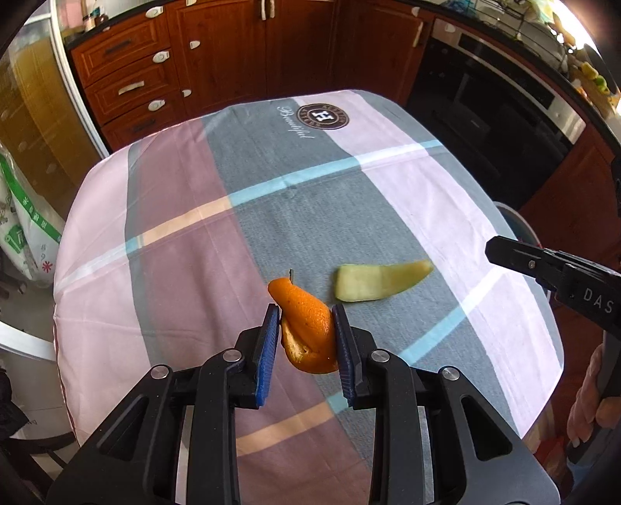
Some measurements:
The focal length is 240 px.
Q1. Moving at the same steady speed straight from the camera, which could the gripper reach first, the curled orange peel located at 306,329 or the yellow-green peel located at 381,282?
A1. The curled orange peel.

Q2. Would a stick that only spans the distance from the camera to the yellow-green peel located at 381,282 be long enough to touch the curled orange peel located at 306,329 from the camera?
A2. Yes.

